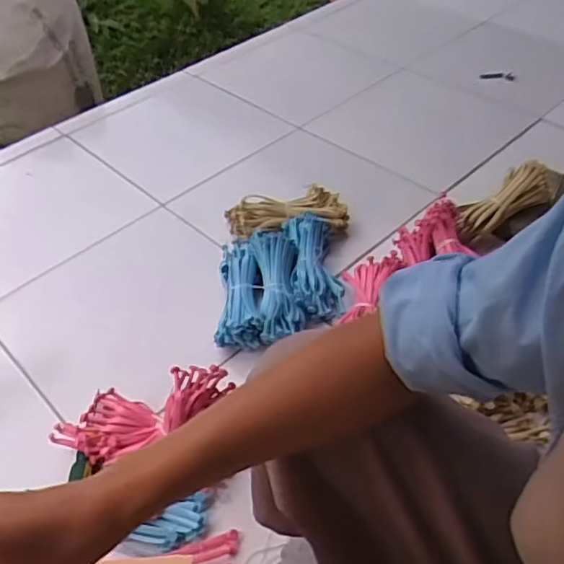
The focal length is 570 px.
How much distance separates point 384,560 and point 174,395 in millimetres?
384

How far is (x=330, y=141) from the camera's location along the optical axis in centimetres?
128.8

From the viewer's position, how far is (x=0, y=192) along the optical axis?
1.231 m

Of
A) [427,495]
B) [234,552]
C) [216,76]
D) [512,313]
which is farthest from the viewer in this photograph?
[216,76]

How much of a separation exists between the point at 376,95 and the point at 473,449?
1.050m

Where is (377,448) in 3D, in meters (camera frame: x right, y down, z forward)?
(0.066, 0.115, 0.397)

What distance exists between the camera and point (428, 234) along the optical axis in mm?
901

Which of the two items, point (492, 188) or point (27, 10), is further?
point (27, 10)

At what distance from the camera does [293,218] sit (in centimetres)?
100.3

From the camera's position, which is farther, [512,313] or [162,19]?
[162,19]

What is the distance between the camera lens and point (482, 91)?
1.417m

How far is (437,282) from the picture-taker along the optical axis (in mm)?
339

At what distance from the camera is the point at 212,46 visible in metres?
2.162

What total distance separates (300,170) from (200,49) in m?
1.039

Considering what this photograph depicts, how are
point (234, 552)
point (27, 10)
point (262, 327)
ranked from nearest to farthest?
point (234, 552) → point (262, 327) → point (27, 10)

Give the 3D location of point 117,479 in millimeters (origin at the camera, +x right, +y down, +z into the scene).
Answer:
(-92, 111, 322)

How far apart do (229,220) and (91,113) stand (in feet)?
1.836

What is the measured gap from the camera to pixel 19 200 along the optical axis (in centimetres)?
125.4

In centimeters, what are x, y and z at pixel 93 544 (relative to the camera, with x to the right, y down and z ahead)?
(-10.2, 14.2, 31.1)

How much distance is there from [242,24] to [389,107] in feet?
4.033

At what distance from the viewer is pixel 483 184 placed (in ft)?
3.786

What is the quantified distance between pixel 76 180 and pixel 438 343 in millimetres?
1110

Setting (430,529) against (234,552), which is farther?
(234,552)
